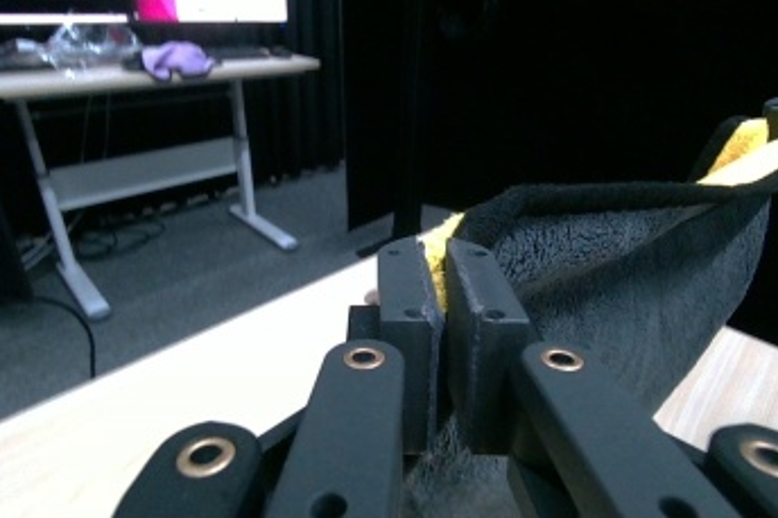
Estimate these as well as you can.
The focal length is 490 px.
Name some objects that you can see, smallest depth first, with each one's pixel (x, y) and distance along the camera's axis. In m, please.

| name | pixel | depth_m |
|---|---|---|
| clear plastic bag | [71, 46] | 1.466 |
| purple cloth | [188, 59] | 1.503 |

